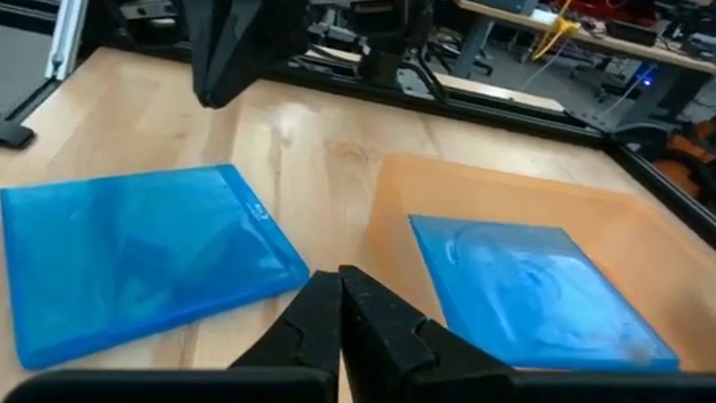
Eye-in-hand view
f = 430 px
(1) Tell me how wide the blue case near (142, 251) is.
(1) 0.063 metres (2) 0.104 metres (3) 0.172 metres (4) 0.038 metres
Solution: 3
(2) Please report the distance between the lens and the blue case near (142, 251).
(1) 0.140 metres (2) 0.276 metres
Solution: 2
